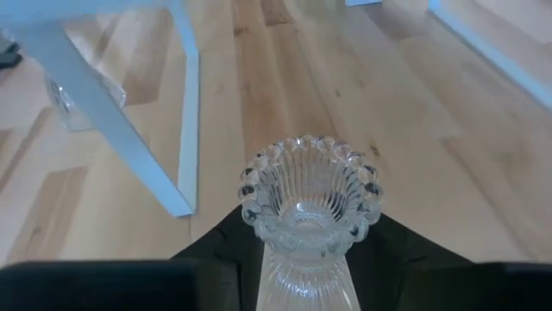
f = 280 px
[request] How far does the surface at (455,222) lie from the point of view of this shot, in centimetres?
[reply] 17.4 cm
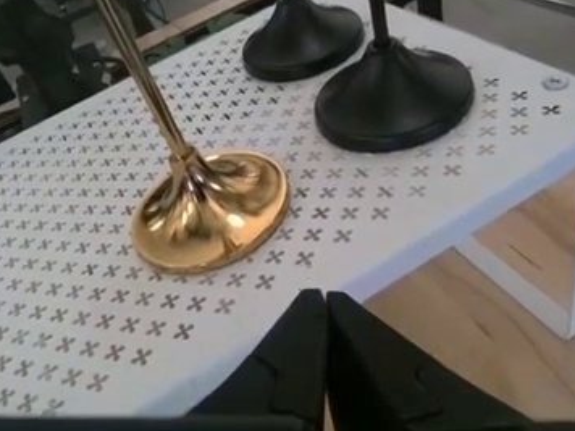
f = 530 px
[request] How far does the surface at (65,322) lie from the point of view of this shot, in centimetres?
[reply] 19.0 cm
